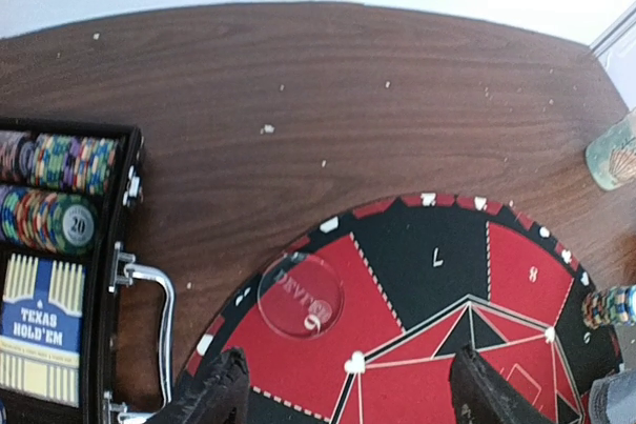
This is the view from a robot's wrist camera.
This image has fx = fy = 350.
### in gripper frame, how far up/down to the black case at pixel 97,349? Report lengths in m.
It's 0.066 m down.

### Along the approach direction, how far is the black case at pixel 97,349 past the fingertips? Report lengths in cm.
Looks like 3.8 cm.

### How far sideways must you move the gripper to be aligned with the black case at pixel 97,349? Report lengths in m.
0.148 m left, roughly.

